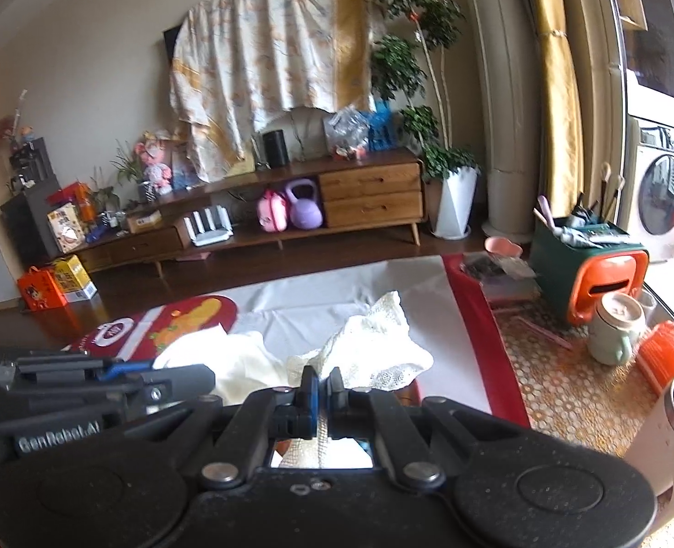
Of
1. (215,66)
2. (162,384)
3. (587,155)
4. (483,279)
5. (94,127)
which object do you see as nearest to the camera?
(162,384)

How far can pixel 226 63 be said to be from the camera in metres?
1.547

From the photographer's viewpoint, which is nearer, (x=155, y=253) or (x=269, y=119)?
(x=269, y=119)

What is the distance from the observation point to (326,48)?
1.530 metres

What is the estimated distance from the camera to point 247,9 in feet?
4.569

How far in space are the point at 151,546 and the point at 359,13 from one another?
2.015 meters

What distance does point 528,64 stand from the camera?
1.201 metres

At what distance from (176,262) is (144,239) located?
33.7 cm

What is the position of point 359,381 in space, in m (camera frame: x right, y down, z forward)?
(0.009, 0.044, 0.135)

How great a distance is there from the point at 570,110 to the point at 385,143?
1043mm

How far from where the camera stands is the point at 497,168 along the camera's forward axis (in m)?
1.593

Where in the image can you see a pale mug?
[616,330]

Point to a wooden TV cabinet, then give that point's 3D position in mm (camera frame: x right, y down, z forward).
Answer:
(330, 201), at (-33, -367, 1712)

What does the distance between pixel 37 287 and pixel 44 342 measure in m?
0.589

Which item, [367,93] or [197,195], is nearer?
[367,93]

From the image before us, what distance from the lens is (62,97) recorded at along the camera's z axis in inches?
63.09

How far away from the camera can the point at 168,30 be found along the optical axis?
1.440 m

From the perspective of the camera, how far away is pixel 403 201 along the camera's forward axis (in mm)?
1700

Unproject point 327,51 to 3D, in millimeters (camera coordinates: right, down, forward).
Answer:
(-38, -1184, 1539)
